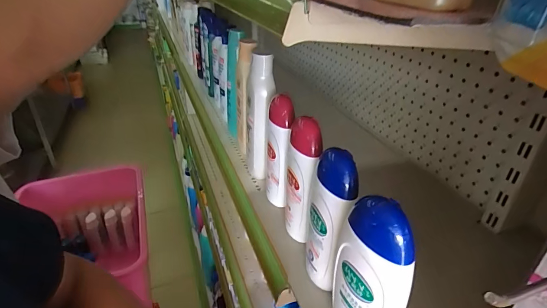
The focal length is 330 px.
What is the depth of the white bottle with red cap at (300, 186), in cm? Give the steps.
Endpoints: (309, 116), (294, 239)
True size ≈ 15.6 cm
Size in pixels = √((309 − 294)² + (239 − 116)²) = 124 px
Depth = focal length × true size / size in pixels = 330 × 15.6 / 124 = 41.5 cm
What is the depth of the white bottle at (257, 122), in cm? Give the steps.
Endpoints: (262, 52), (259, 179)
True size ≈ 21.2 cm
Size in pixels = √((262 − 259)² + (179 − 52)²) = 127 px
Depth = focal length × true size / size in pixels = 330 × 21.2 / 127 = 55.1 cm
